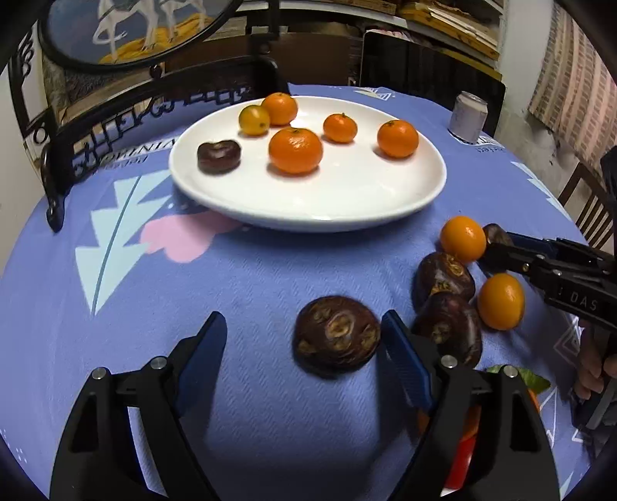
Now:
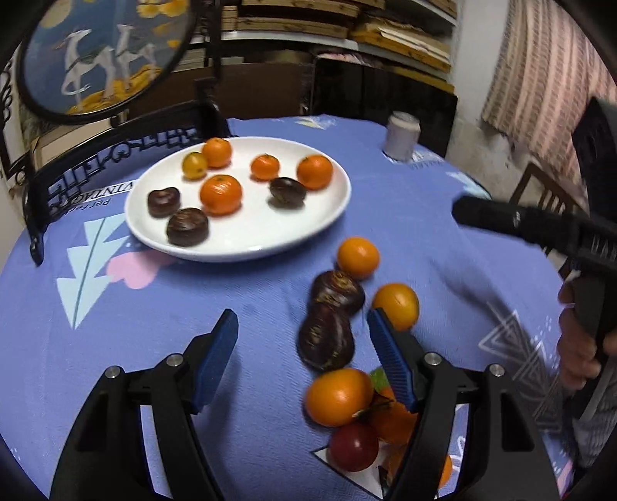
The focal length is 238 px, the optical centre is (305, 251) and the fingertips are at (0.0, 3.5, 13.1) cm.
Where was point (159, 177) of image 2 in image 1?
[209, 131]
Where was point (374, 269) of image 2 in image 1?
[478, 256]
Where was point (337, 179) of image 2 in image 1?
[424, 150]
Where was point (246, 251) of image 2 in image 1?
[338, 220]
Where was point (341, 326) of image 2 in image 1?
[473, 325]
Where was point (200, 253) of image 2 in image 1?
[278, 217]
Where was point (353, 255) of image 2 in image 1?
[462, 236]
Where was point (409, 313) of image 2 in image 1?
[517, 309]
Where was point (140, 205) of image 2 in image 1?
[188, 159]
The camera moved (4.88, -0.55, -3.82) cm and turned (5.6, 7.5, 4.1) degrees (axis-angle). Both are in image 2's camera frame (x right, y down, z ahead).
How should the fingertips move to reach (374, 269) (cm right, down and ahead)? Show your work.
Match in image 1: (478, 256)
Lens distortion: too large to triangulate
Depth ≈ 19.2 cm
Right of the camera = (x − centre x) × depth ÷ focal length = (374 − 305) × 19.2 ÷ 238 = 5.6 cm
Down from the camera = (y − centre y) × depth ÷ focal length = (269 − 251) × 19.2 ÷ 238 = 1.5 cm
Offset = (right, down, depth) − fingertips = (5.6, 1.5, 19.2) − (0.0, 3.5, 13.1) = (5.6, -2.0, 6.1) cm
Between the fingers? no
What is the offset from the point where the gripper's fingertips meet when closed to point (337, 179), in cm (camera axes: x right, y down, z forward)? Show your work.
Match in image 1: (424, 150)
Lens distortion: too large to triangulate
Depth ≈ 27.0 cm
Right of the camera ≈ 3.8 cm
Down from the camera ≈ -8.6 cm
Offset = (right, down, depth) − fingertips = (3.8, -8.6, 27.0) − (0.0, 3.5, 13.1) = (3.8, -12.1, 13.9) cm
Between the fingers? no
